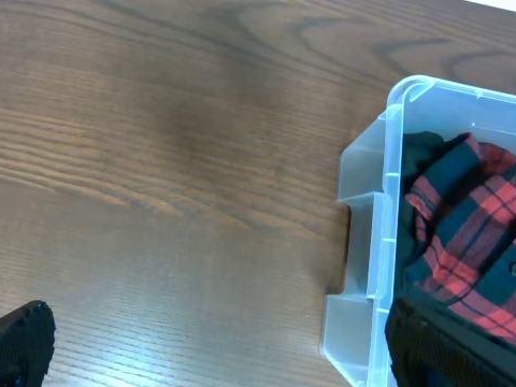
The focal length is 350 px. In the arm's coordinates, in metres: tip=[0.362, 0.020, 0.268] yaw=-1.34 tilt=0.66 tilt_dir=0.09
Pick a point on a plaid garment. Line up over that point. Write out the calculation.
Plaid garment: at (481, 199)
Spot straight below the gripper: (180, 278)
Error right in the image ~ 0.251 m
Error up in the image ~ 0.071 m
Image right, in the arm's axes = (cos(yaw), sin(yaw)) = (cos(-1.34), sin(-1.34)) = (0.229, -0.973)
Image up, in the arm's axes = (-sin(yaw), cos(yaw)) = (0.973, 0.229)
Move = error right * image right + error up * image up = 0.251 * (0.229, -0.973) + 0.071 * (0.973, 0.229) = (0.127, -0.228) m
Goal = tip + move = (0.362, 0.020) + (0.127, -0.228) = (0.489, -0.208) m
Length of the move = sqrt(0.127**2 + (-0.228)**2) = 0.261 m
Lined up before moving (within 0.02 m)? 0.261 >= 0.02, so no
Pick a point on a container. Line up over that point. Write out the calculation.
Container: at (435, 105)
Spot straight below the gripper: (180, 278)
Error right in the image ~ 0.214 m
Error up in the image ~ 0.152 m
Image right, in the arm's axes = (cos(yaw), sin(yaw)) = (cos(-1.34), sin(-1.34)) = (0.229, -0.973)
Image up, in the arm's axes = (-sin(yaw), cos(yaw)) = (0.973, 0.229)
Move = error right * image right + error up * image up = 0.214 * (0.229, -0.973) + 0.152 * (0.973, 0.229) = (0.197, -0.173) m
Goal = tip + move = (0.362, 0.020) + (0.197, -0.173) = (0.559, -0.153) m
Length of the move = sqrt(0.197**2 + (-0.173)**2) = 0.262 m
Lined up before moving (within 0.02 m)? 0.262 >= 0.02, so no
